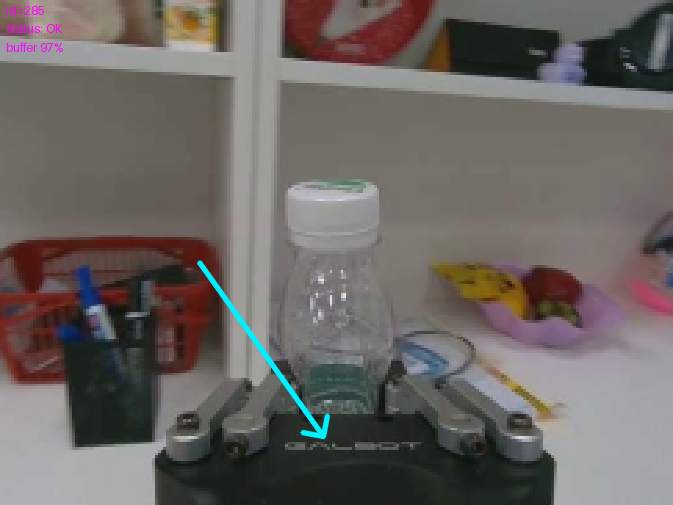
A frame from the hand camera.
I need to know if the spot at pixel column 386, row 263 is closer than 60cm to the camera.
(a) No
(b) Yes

a

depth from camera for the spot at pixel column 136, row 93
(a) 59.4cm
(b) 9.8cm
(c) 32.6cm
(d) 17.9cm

a

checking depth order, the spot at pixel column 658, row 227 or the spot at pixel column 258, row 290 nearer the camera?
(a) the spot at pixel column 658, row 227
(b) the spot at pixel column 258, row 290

b

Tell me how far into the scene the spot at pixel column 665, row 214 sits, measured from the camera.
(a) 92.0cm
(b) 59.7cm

a

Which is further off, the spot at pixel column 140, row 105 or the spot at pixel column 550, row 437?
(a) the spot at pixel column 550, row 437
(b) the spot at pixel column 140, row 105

b

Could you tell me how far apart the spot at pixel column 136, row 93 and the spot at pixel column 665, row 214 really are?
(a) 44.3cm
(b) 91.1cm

b

